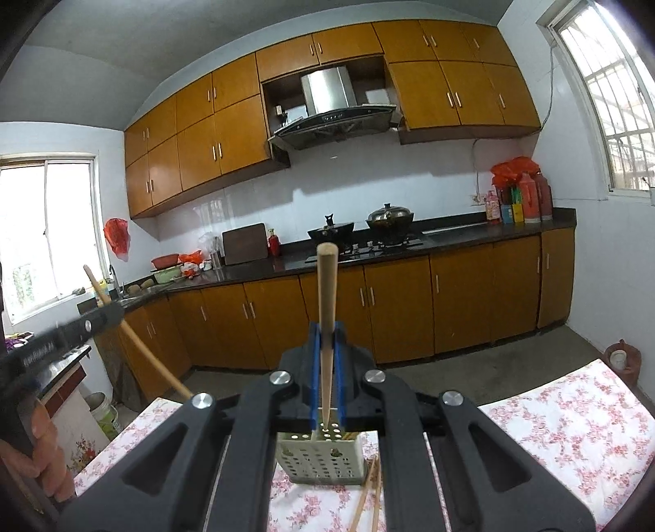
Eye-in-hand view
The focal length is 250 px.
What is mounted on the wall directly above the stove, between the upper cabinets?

A range hood

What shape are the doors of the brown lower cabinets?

The lower cabinet doors are rectangular.

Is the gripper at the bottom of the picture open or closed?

The gripper is closed around a wooden stick.

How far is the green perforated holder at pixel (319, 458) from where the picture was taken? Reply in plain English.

The scene depth at the green perforated holder at pixel (319, 458) is 0.27 m.

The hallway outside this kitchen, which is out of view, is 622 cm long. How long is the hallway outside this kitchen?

The hallway is 622 cm long.

